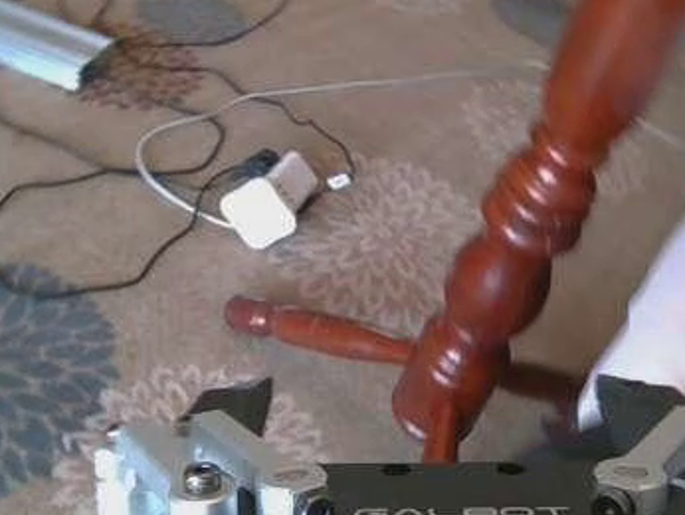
Query: Which is nearer to us in this shot, the point at [618, 296] or the point at [458, 40]?
Result: the point at [618, 296]
Query: is the camera less than 4 meters away from the point at [666, 117]
True or false?
Result: true
Query: I want to know how far the point at [658, 34] is from the camera. No need to be exact.
Result: roughly 0.6 meters
Query: How much farther from the camera is the point at [198, 135] than the point at [151, 399]? No need to be exact.
Result: roughly 0.4 meters
Query: Camera-to-point at [54, 234] range? No need to be exact.
Result: roughly 1.2 meters
Query: need distance the point at [658, 34] to the point at [666, 117]
No need to be exact.
Result: roughly 1.5 meters
Query: how far is it the point at [54, 234] to the point at [458, 40]
No need to be exact.
Result: roughly 1.2 meters
